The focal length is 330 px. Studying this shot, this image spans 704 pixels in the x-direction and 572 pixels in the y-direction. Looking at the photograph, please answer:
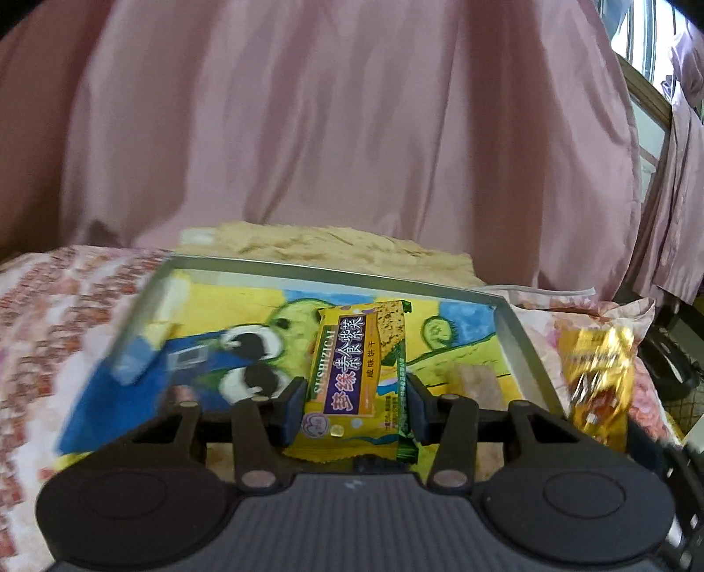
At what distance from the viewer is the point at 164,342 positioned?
0.779ft

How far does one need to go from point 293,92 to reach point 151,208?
0.919ft

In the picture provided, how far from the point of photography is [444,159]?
43.7cm

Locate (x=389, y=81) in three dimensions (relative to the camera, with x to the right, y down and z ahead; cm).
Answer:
(4.6, -29.4, 35.4)

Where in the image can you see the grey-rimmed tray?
(334, 274)

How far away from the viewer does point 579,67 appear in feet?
0.755

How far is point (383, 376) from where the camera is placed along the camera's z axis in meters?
0.142

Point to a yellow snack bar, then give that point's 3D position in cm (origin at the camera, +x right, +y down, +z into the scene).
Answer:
(359, 374), at (0.2, 3.1, 14.4)

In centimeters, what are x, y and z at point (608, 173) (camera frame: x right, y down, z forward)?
(30.0, -15.6, 27.5)

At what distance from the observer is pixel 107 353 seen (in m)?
0.181

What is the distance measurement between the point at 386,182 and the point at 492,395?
0.341 m

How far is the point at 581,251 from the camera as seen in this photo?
1.117ft

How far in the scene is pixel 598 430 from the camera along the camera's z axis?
115 millimetres

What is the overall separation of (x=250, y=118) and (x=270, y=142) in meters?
0.051

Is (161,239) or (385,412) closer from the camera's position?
(385,412)

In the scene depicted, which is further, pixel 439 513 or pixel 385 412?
pixel 385 412

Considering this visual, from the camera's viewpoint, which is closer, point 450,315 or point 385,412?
point 385,412

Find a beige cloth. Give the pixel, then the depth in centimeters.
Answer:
[325, 248], 47.1 centimeters

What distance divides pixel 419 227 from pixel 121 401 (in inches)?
18.07

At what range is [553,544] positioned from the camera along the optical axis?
35 millimetres

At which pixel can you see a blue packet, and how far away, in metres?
[133,359], 0.202 metres
